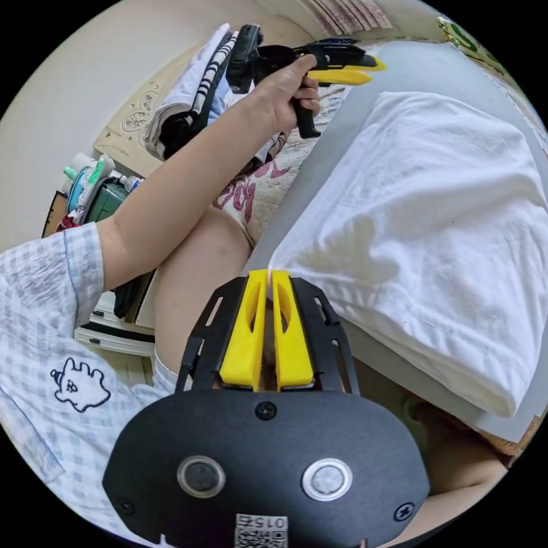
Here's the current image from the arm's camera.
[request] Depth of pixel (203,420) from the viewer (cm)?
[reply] Pixel (203,420) lies at roughly 3.9 centimeters from the camera.
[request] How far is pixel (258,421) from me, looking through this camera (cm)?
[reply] In this image, the depth of pixel (258,421) is roughly 4.1 centimeters.
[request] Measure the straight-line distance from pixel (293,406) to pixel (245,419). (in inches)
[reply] The distance separating pixel (293,406) and pixel (245,419) is roughly 0.6 inches.
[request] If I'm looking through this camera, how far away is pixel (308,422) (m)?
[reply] The estimated depth of pixel (308,422) from the camera is 0.041 meters.
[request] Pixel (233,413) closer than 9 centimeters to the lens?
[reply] yes
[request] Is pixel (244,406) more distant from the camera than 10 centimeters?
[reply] no
